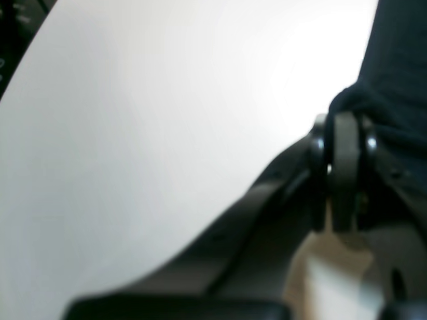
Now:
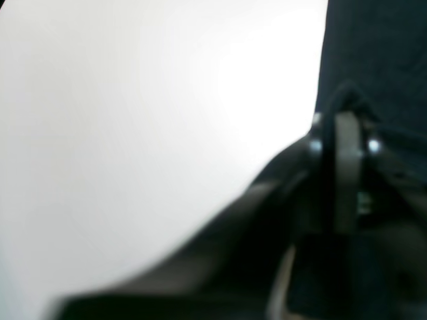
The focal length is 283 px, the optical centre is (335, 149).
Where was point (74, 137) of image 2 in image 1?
[194, 16]
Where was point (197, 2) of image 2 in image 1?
out of view
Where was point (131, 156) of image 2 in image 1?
[236, 33]
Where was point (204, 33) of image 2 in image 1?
out of view
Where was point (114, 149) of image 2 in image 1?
[224, 27]
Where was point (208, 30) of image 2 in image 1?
out of view
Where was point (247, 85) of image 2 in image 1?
out of view
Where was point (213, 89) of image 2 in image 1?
out of view
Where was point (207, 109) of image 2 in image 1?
[296, 5]
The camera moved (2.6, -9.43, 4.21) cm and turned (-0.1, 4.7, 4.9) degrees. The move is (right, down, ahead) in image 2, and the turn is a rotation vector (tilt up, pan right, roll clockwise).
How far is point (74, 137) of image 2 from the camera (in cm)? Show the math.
Match in image 1: (194, 16)
Lens distortion: small
With the camera's turn undone = (194, 16) rotated by (0.1, -4.7, -4.9) degrees = (152, 23)
Shift in y = 23 - 137 = -114 px
Pixels from centre = 23 - 149 = -126 px
Depth = (focal length * move down - pixels from centre * move ahead) / shift = (283 * (-9.43) - (-126) * 4.21) / (-114) = (-2668.69 - (-530.46)) / (-114) = -2138.23 / (-114) = 18.8 cm
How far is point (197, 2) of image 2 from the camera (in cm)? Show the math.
Match in image 1: out of view, so can't triangulate
Depth: about 21.8 cm
